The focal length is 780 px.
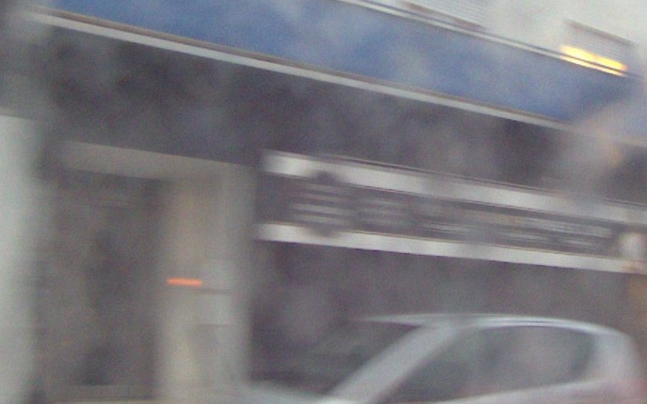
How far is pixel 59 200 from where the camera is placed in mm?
7510

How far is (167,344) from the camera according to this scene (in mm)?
8924

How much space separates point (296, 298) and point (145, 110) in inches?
96.5

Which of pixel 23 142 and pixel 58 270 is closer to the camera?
pixel 58 270

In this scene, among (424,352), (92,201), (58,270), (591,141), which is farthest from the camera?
(591,141)

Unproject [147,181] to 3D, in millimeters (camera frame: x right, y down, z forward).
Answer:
(-2051, -210, 9265)

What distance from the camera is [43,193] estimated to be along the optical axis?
7.46 metres

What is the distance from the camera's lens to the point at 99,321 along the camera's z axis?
8.82 m

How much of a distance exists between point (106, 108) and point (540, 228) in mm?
5611

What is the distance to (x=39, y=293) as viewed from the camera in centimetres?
738

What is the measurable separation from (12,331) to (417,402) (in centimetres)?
492

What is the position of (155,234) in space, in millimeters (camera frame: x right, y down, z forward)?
(-1952, 380, 9205)

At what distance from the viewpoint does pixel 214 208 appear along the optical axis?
8986mm

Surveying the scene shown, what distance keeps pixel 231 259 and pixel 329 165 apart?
149cm

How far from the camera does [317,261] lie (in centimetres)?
865

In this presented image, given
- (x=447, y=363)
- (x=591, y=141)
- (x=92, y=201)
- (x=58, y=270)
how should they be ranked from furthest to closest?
(x=591, y=141) → (x=92, y=201) → (x=58, y=270) → (x=447, y=363)

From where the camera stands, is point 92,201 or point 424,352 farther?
point 92,201

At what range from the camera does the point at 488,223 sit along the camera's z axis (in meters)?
9.74

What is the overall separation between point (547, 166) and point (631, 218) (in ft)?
5.46

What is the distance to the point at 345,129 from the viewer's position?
9.02 metres

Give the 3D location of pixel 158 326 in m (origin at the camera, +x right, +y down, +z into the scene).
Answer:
(-1.94, 1.40, 9.11)

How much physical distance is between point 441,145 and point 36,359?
5221 mm

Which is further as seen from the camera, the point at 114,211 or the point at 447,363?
the point at 114,211
